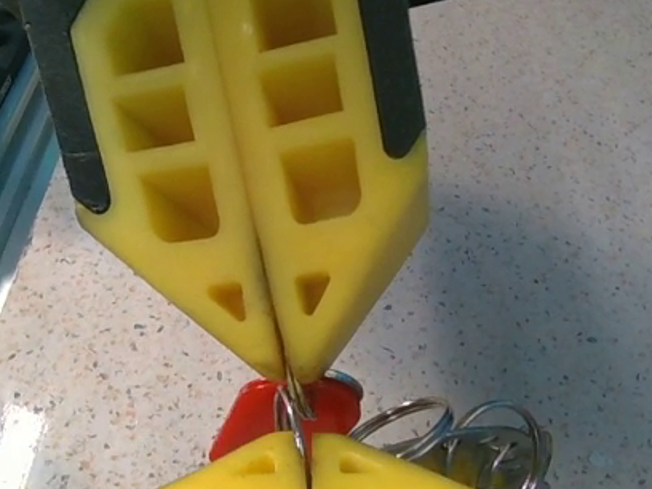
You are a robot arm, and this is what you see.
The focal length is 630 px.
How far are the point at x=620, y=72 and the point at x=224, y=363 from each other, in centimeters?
Roughly 38.4 cm in a straight line.

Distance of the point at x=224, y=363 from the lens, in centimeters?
Close to 29.2 cm.

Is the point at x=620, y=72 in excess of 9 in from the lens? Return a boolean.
True

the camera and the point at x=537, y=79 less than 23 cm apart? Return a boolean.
False

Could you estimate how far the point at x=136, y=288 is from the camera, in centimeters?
Around 31.3 cm.

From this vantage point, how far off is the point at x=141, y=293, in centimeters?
Close to 31.1 cm.

